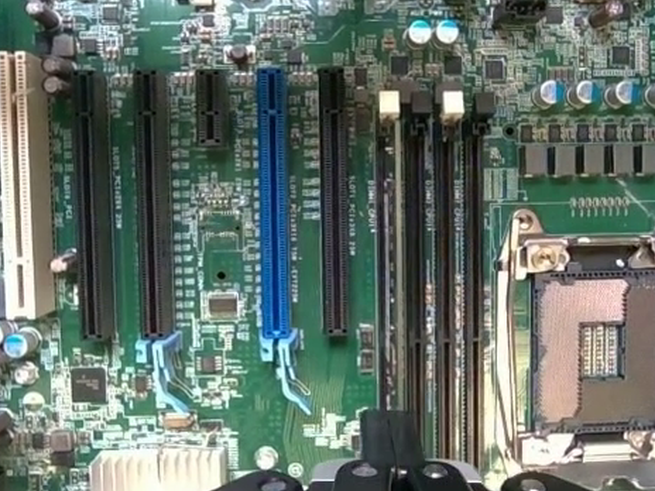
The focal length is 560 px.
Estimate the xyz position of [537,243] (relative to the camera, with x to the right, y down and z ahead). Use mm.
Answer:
(73, -1, 192)

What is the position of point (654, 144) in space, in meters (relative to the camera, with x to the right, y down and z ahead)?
(0.117, -0.036, 0.192)

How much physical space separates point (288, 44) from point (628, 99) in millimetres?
118

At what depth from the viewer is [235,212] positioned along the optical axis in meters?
0.195

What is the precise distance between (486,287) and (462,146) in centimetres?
5.1

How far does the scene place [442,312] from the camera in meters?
0.197

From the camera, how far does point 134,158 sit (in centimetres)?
18.4

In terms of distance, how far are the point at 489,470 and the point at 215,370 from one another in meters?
0.105

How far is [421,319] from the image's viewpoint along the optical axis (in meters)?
0.195

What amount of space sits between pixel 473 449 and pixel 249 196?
0.121 meters

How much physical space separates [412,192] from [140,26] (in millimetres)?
110

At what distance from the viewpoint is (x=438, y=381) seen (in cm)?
19.8

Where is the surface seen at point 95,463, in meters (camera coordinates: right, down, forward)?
(-0.079, 0.074, 0.193)

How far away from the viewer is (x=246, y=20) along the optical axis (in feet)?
0.621

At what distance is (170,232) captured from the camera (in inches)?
7.66

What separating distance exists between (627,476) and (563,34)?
15.7 centimetres

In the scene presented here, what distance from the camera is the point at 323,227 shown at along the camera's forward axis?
0.616 ft

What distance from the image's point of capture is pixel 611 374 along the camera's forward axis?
200 mm
